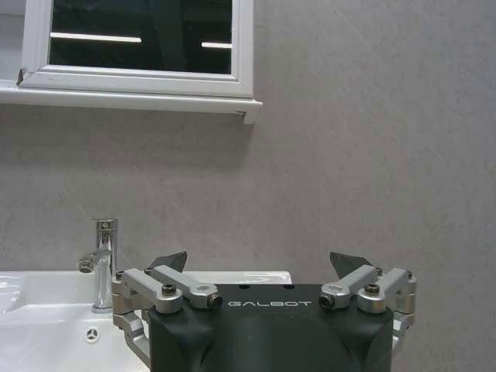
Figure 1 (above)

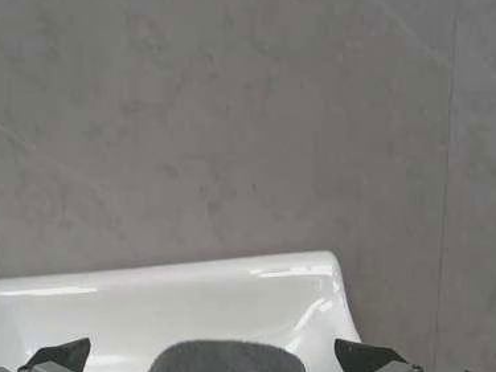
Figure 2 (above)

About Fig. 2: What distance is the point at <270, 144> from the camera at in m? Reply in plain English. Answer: The point at <270, 144> appears at a camera distance of 0.330 m.
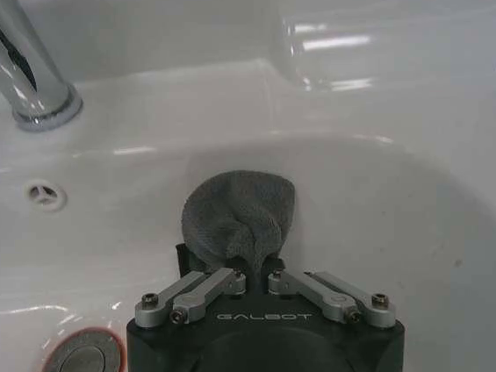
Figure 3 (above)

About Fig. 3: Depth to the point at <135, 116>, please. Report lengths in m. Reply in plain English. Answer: The estimated depth of the point at <135, 116> from the camera is 0.257 m.
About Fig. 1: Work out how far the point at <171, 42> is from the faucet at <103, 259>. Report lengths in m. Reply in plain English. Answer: The vector from the point at <171, 42> to the faucet at <103, 259> has a length of 0.476 m.
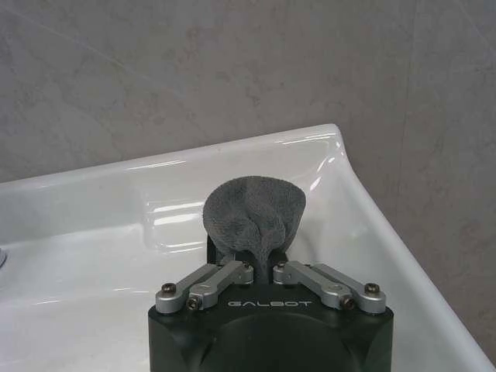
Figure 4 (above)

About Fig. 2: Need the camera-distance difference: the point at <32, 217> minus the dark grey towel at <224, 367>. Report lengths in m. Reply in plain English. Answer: Behind the dark grey towel at <224, 367>, at a greater camera distance, sits the point at <32, 217>, by 0.061 m.
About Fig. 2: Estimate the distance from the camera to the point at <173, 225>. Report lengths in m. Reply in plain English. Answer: From the lens, the point at <173, 225> is about 0.338 m away.
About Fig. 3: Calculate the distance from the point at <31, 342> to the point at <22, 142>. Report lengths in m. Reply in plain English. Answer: Going straight from the point at <31, 342> to the point at <22, 142> covers 0.164 m.
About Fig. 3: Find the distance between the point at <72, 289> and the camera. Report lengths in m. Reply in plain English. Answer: The distance from the camera to the point at <72, 289> is 0.284 m.
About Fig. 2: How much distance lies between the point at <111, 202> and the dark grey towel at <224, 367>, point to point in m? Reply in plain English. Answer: In the real scene, the point at <111, 202> and the dark grey towel at <224, 367> are separated by 0.131 m, point to point.
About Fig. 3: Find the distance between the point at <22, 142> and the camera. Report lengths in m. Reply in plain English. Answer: In camera coordinates, the point at <22, 142> has a depth of 0.241 m.
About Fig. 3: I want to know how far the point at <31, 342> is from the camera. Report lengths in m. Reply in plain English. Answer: The camera sees the point at <31, 342> at a depth of 0.273 m.
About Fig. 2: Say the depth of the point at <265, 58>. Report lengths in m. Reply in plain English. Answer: The z-distance from the camera to the point at <265, 58> is 0.316 m.
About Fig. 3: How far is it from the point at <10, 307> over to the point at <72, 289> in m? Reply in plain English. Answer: Measured point to point, the point at <10, 307> and the point at <72, 289> are 0.054 m apart.
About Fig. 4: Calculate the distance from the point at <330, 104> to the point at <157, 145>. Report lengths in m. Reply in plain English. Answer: A straight line from the point at <330, 104> to the point at <157, 145> would be 0.180 m long.
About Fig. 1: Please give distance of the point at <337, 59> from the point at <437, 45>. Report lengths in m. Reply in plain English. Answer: The distance of the point at <337, 59> from the point at <437, 45> is about 0.291 m.
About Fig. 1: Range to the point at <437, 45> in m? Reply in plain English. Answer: The picture puts the point at <437, 45> at a depth of 0.809 m.
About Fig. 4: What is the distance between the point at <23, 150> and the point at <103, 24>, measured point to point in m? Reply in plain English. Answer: The Euclidean distance from the point at <23, 150> to the point at <103, 24> measures 0.158 m.
